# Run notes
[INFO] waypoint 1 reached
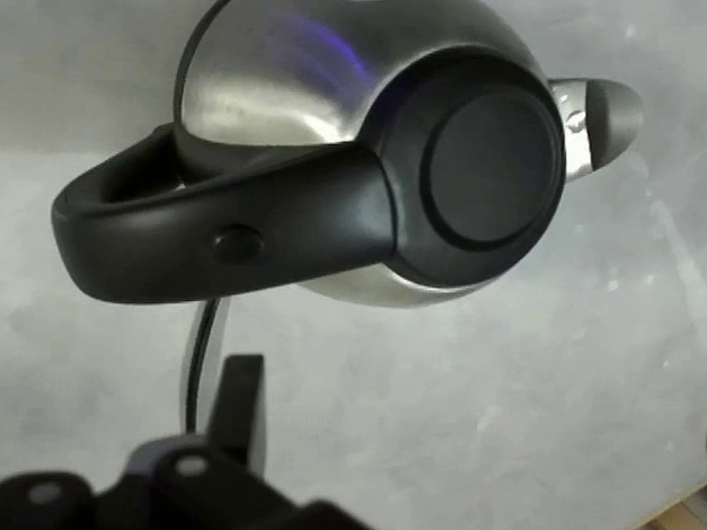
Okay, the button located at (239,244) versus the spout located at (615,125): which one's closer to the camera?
the button
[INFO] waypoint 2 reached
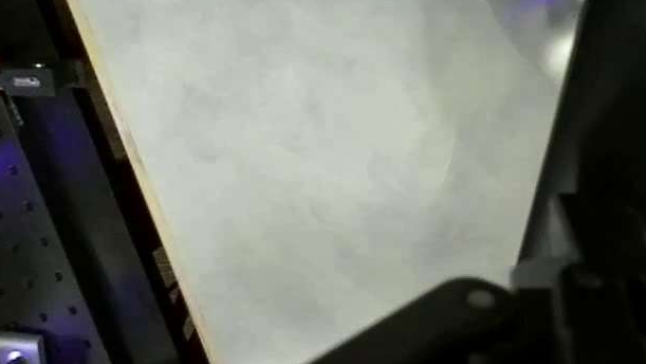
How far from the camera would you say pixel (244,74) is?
44.2cm
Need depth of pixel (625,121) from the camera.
16.0cm
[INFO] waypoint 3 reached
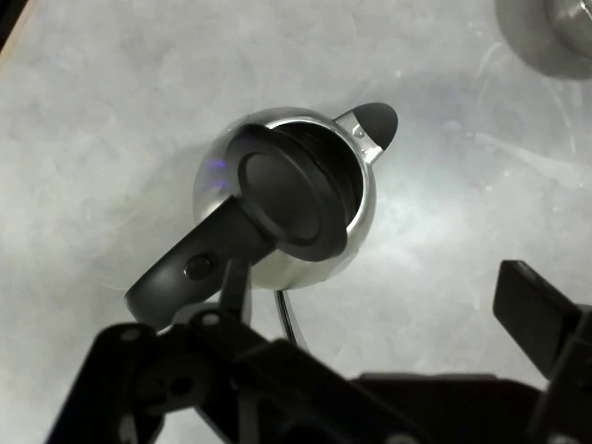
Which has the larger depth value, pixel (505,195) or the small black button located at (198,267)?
pixel (505,195)
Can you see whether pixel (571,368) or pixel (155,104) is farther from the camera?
pixel (155,104)
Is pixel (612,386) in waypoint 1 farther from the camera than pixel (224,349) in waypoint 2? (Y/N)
Y
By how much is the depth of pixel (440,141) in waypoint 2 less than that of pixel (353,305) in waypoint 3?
10.0cm
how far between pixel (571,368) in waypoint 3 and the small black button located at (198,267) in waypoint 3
20.6cm
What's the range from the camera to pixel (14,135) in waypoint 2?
52.6cm
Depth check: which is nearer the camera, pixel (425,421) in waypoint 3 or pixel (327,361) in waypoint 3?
pixel (425,421) in waypoint 3
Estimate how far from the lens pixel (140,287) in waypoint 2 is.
53.8cm
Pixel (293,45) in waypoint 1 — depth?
31.3cm
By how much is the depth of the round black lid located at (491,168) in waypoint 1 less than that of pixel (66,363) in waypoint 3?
17.5cm
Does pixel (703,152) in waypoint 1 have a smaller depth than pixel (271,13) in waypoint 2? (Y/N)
N
